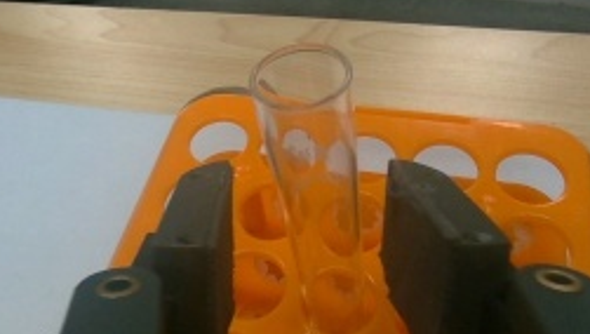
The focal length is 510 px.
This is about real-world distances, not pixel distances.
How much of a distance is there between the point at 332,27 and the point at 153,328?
25.9cm

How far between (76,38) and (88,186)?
13.8cm

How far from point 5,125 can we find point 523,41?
26.4cm

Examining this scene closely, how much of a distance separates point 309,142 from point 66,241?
0.160m

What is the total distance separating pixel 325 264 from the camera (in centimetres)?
9.1

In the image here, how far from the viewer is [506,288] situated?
0.243 feet

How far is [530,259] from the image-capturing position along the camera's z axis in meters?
0.131

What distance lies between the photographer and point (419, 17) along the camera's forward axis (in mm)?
1352

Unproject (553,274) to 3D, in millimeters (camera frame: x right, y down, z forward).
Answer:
(37, 15, 74)

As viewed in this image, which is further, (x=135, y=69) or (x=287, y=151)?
(x=135, y=69)

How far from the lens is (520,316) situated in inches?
2.69

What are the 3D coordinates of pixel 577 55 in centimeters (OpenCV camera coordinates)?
(14.2, -5.6, 26.9)

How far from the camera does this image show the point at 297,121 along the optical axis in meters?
0.068

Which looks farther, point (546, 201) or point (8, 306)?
point (8, 306)

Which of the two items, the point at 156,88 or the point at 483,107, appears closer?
the point at 483,107

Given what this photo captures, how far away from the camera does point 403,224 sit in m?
0.090

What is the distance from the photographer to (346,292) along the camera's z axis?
0.102 metres

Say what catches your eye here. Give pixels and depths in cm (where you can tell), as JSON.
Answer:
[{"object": "orange rack", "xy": [555, 179], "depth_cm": 14.8}, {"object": "clear uncapped tube", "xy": [304, 128]}]
